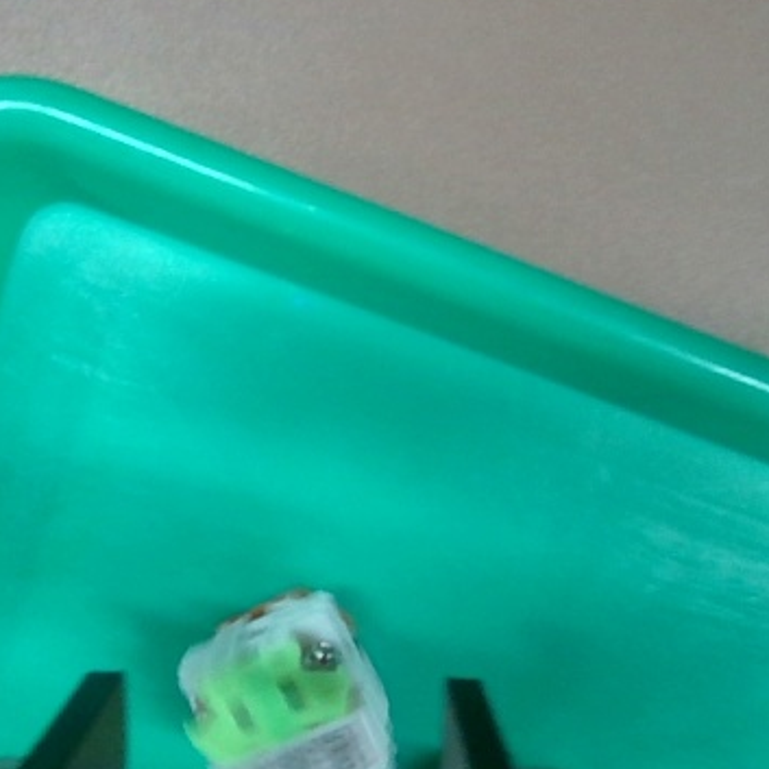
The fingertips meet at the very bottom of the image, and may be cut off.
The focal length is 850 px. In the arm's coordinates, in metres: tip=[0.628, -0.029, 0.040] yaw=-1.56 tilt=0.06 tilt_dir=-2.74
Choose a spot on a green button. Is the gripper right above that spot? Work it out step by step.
Green button: pixel (295, 730)
Going straight down, the gripper lands at: (285, 716)
Offset right in the image ~ 0.002 m
Offset up in the image ~ -0.003 m
Image right, in the arm's axes = (cos(yaw), sin(yaw)) = (cos(-1.56), sin(-1.56)) = (0.011, -1.000)
Image up, in the arm's axes = (-sin(yaw), cos(yaw)) = (1.000, 0.011)
Move = offset right * image right + offset up * image up = 0.002 * (0.011, -1.000) + (-0.003) * (1.000, 0.011) = (-0.003, -0.002) m
New position = tip + move = (0.628, -0.029) + (-0.003, -0.002) = (0.625, -0.031) m
Length of the move = sqrt((-0.003)**2 + (-0.002)**2) = 0.004 m
Lined up (within 0.02 m)? 0.004 < 0.02, so yes
